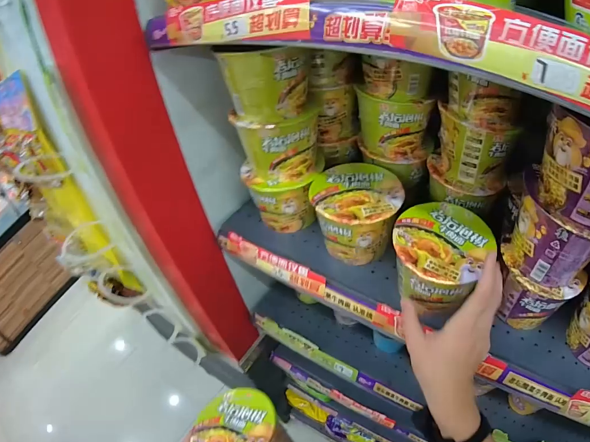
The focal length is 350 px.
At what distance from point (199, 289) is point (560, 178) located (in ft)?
1.970

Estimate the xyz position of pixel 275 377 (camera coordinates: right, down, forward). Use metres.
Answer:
(-0.076, 0.567, 1.172)

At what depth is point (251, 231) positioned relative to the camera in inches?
24.45

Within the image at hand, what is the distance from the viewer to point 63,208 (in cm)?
85.1

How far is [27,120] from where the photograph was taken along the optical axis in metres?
0.567

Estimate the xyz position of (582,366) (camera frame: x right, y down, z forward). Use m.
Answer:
(0.406, 0.200, 0.331)

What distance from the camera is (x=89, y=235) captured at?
33.84 inches

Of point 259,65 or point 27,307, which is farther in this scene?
point 27,307

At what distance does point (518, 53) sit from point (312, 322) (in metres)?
0.696

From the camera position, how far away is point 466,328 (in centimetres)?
32.7

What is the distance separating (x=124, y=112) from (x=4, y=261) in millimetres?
1976

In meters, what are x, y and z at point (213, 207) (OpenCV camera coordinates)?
(-0.146, -0.026, 0.616)

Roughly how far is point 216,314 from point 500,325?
1.806ft

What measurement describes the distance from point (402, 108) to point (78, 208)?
0.798 meters

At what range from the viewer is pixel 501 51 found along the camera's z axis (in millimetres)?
171

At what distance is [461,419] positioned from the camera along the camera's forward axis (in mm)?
308

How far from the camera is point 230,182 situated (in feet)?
2.025

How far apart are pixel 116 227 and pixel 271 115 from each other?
16.47 inches

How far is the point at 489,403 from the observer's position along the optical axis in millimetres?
554
